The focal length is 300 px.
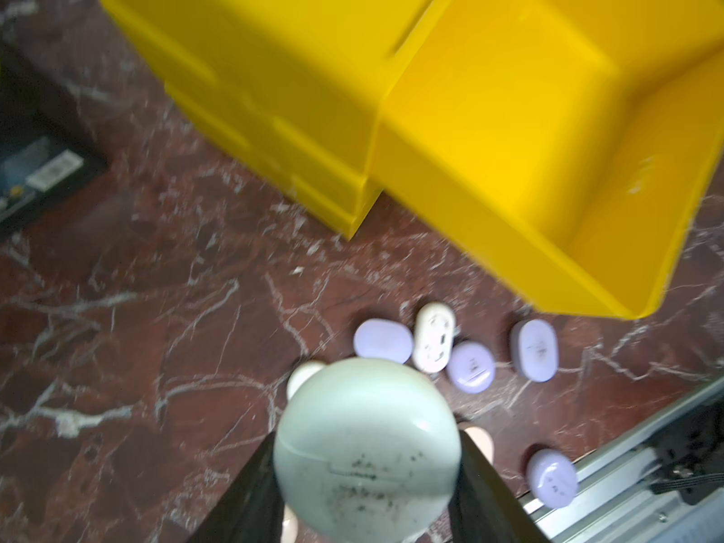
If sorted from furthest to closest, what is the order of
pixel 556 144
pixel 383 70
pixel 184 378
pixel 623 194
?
pixel 184 378 > pixel 556 144 > pixel 623 194 > pixel 383 70

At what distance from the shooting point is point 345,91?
12.4 cm

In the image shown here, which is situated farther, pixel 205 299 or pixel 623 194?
pixel 205 299

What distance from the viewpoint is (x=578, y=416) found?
1.105 ft

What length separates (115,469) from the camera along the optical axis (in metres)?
0.29

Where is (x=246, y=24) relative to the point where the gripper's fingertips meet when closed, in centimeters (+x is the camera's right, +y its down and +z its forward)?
(-4.9, -14.5, 2.9)

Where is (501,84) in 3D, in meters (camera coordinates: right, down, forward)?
(0.097, -0.121, 0.209)

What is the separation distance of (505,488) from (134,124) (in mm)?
432

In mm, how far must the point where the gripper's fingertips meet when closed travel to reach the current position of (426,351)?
223

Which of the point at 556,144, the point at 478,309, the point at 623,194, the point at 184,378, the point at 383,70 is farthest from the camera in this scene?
the point at 478,309

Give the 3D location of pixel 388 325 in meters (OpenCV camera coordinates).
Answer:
(0.026, 0.051, 0.305)

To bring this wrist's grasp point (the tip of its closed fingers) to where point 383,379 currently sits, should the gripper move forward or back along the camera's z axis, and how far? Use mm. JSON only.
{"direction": "back", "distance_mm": 20}

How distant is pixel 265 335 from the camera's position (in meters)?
0.32

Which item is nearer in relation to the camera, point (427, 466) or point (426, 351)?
point (427, 466)

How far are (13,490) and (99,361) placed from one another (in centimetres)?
12.1

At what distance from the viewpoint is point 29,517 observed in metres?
0.28

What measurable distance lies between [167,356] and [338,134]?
277mm

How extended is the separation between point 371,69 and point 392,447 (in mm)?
122

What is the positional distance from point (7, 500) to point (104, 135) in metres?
0.34

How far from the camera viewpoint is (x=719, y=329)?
36.7 cm

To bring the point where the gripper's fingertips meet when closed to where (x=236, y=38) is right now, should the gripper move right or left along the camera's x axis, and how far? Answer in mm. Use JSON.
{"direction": "left", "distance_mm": 58}

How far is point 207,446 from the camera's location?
29.8 centimetres

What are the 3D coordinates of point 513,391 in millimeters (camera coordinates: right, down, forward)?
(167, 124, 334)

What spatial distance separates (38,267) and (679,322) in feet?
2.34

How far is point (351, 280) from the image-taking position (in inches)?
13.10

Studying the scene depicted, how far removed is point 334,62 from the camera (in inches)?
4.66

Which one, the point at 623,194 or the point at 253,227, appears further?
the point at 253,227
